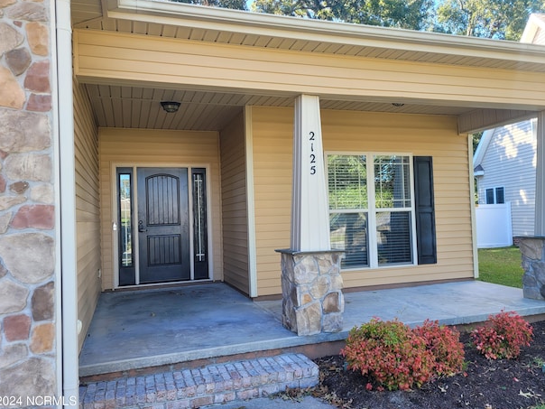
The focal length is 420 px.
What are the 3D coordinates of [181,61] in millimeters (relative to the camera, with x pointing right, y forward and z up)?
(-760, 3494, 1195)

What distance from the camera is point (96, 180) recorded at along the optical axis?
5.53 metres

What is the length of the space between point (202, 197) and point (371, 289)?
295 centimetres

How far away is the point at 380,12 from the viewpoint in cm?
1647

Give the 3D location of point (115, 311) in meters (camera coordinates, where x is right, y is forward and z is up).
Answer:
(-1.83, 4.85, -1.24)

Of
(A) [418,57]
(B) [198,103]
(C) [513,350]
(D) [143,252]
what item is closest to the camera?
(C) [513,350]

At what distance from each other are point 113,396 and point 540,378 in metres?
3.12

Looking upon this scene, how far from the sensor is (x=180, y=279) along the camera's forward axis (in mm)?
6519

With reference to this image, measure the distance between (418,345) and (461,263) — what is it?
12.4ft

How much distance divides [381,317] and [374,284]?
158 centimetres

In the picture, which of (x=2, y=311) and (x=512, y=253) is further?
(x=512, y=253)

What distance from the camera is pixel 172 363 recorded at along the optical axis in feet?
10.6

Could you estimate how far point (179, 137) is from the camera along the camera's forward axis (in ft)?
21.5

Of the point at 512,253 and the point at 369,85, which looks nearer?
the point at 369,85

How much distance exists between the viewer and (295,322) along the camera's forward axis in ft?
12.1

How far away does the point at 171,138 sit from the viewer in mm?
6514

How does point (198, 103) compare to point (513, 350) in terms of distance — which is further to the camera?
point (198, 103)

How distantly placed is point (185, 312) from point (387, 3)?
52.1 feet

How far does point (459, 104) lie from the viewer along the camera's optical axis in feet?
14.9

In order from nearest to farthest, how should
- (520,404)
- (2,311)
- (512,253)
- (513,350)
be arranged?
(2,311) < (520,404) < (513,350) < (512,253)

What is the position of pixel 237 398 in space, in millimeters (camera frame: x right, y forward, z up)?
(-252, 3024, -1407)

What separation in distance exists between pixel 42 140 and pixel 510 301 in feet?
16.6

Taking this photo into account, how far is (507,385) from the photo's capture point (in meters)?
3.06
